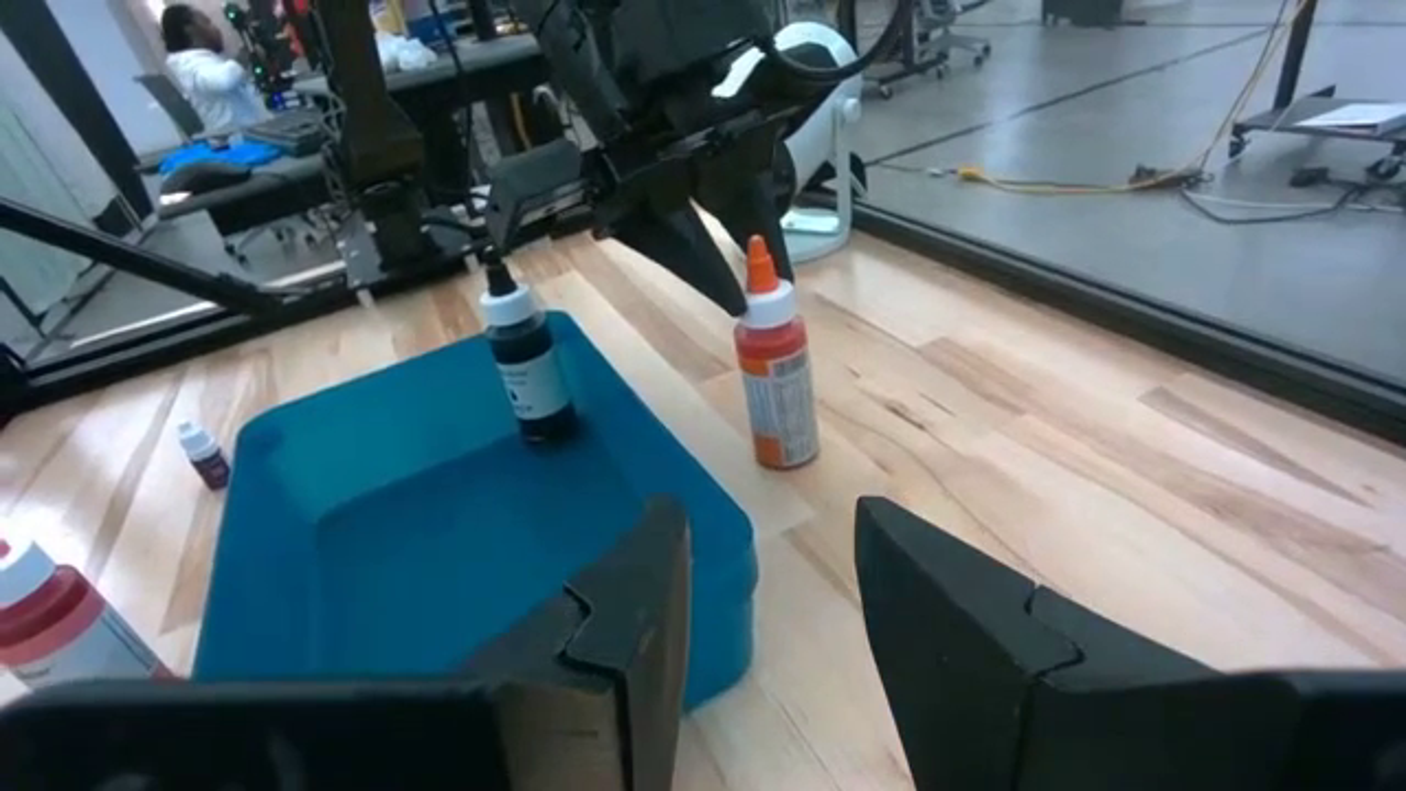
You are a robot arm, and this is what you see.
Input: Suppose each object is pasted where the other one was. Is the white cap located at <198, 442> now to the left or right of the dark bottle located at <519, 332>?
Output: right
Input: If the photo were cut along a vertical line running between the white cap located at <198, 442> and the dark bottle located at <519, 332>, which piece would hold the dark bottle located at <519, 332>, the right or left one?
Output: right
